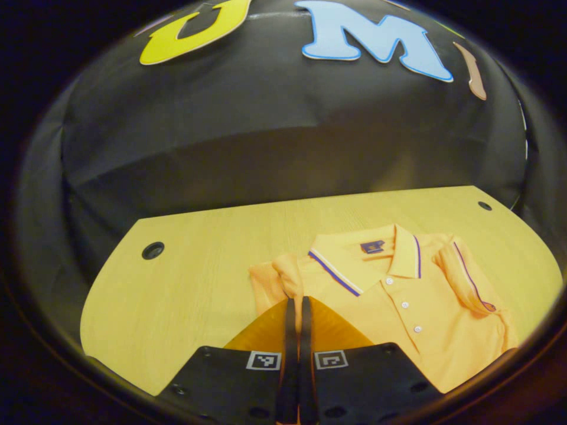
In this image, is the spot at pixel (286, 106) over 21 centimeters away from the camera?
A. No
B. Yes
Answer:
B.
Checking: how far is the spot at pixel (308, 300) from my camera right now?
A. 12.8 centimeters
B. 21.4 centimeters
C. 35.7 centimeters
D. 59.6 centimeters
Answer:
A.
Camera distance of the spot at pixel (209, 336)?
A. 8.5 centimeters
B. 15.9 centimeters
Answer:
B.
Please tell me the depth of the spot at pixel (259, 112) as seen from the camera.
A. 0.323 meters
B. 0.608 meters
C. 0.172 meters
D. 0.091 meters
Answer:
A.
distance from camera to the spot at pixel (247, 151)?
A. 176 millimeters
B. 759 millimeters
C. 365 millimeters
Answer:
C.
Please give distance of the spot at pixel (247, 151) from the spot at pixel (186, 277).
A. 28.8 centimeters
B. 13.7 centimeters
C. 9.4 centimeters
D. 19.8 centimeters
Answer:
A.
